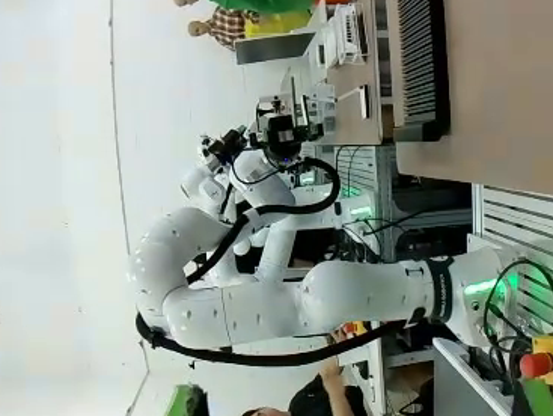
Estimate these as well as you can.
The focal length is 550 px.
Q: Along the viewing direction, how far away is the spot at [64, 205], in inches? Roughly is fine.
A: 207 in.
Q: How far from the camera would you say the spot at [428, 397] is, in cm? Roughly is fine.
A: 214 cm.
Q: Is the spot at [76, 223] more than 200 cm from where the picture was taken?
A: Yep.
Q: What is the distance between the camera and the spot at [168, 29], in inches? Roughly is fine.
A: 199 in.
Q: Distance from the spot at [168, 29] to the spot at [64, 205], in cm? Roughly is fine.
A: 202 cm.
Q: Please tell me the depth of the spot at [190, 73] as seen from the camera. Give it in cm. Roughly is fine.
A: 517 cm.
